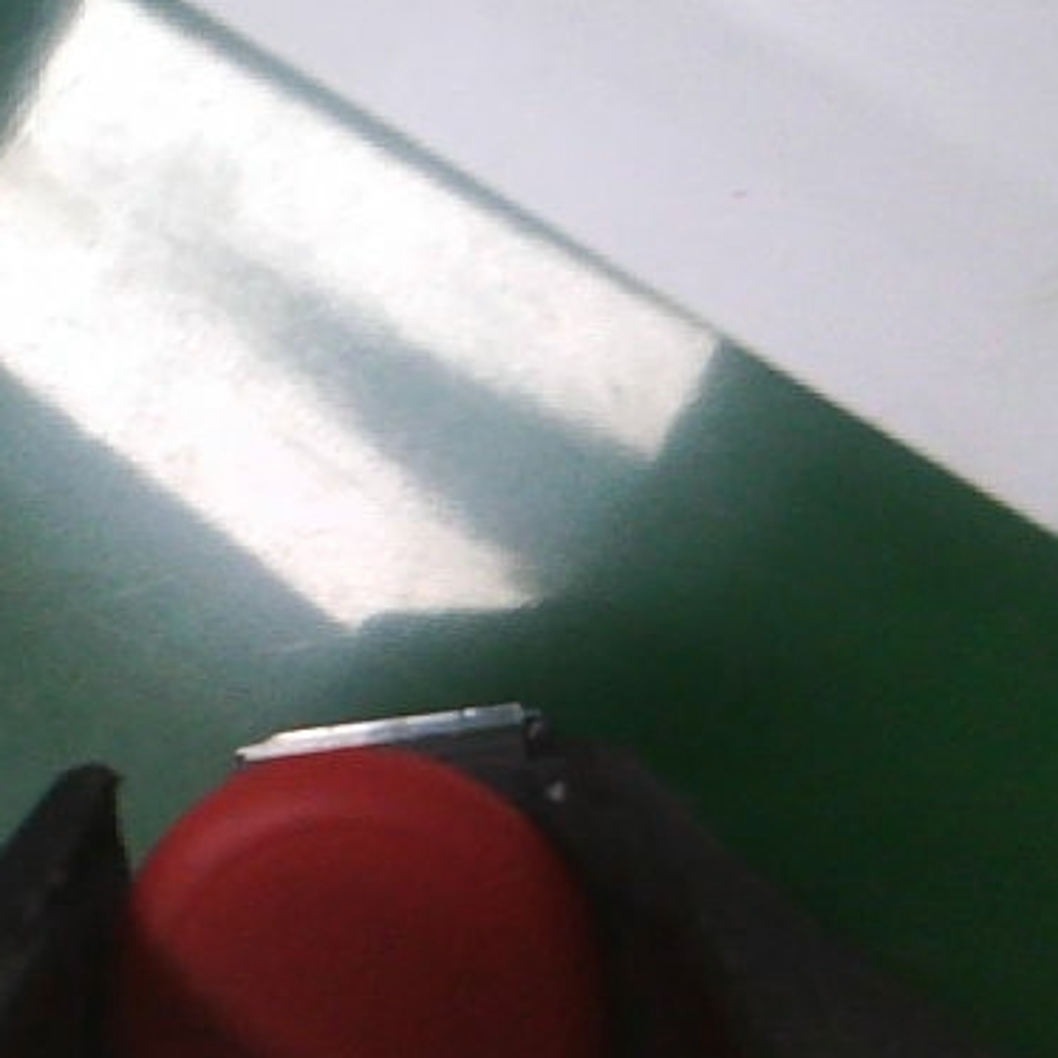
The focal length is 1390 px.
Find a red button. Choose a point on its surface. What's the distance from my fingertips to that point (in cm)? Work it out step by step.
Where the fingertips would meet: at (366, 870), depth ≈ 11.7 cm
Red button: at (360, 980), depth ≈ 9.0 cm
Ahead = object depth − fingertip depth = 9.0 − 11.7 = -2.7 cm
Right of the fingertips ≈ -0.1 cm
Down from the fingertips ≈ 0.0 cm
Total distance = √(ahead² + right² + down²) = √((-2.7)² + (-0.1)² + 0.0²) = 2.7 cm
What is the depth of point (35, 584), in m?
0.205
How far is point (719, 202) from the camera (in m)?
0.273
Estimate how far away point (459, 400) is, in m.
0.200
